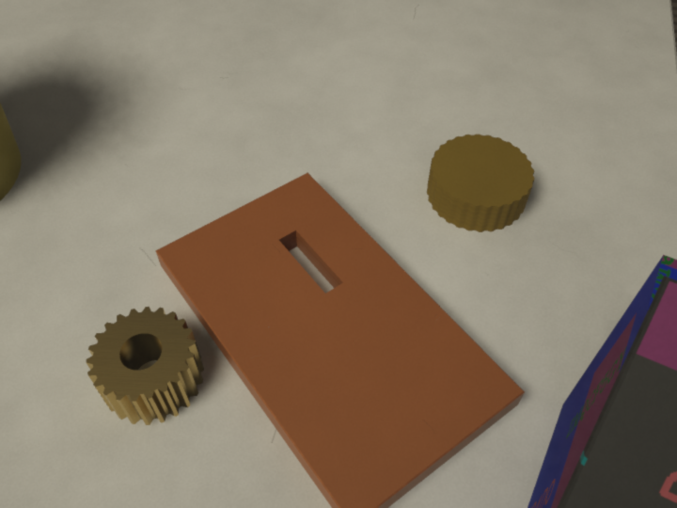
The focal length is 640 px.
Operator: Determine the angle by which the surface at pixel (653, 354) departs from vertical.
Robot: 47 degrees
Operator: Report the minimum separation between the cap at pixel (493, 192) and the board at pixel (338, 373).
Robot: 4 cm
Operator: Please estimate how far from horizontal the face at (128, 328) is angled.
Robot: 0 degrees
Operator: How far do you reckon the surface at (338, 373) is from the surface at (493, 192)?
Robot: 11 cm
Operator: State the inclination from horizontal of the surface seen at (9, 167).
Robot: 85 degrees
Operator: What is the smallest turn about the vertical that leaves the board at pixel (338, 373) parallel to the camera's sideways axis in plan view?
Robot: 54 degrees
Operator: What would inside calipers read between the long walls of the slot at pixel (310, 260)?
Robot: 1 cm
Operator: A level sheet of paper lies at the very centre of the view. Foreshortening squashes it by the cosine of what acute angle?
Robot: 38 degrees
